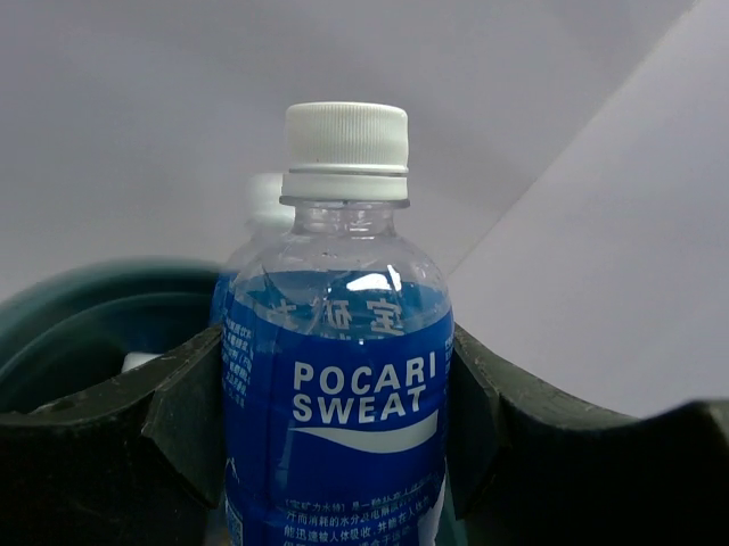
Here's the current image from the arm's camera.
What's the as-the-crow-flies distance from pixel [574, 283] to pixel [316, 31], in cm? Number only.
41.4
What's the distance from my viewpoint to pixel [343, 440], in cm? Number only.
9.5
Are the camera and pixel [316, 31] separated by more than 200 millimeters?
yep
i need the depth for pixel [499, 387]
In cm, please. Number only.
8.7
